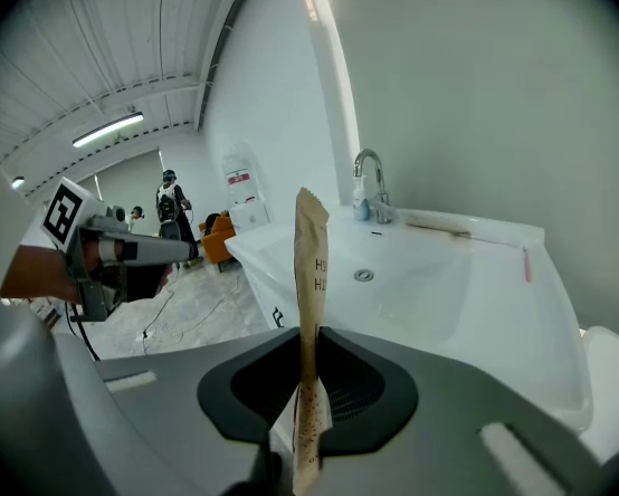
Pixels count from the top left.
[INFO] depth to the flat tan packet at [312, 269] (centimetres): 11
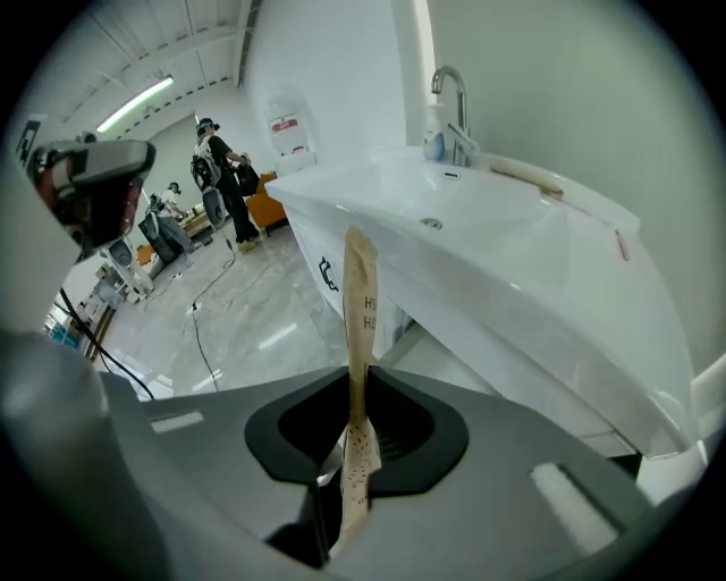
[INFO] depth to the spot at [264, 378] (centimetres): 79
